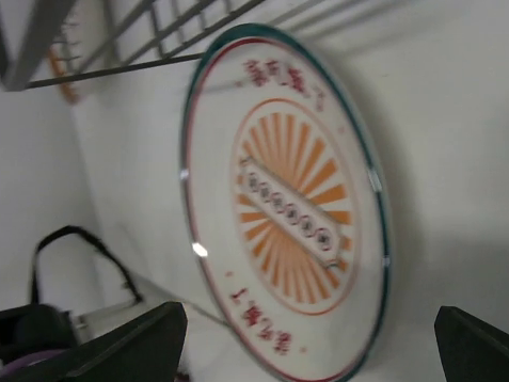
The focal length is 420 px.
How far do the fingertips need to slide left or right to match up with the scale-patterned plate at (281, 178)?
=> left by 1.6 cm
What's the forward offset of the scale-patterned plate from the fingertips along the tool axis?
=> 10.7 cm
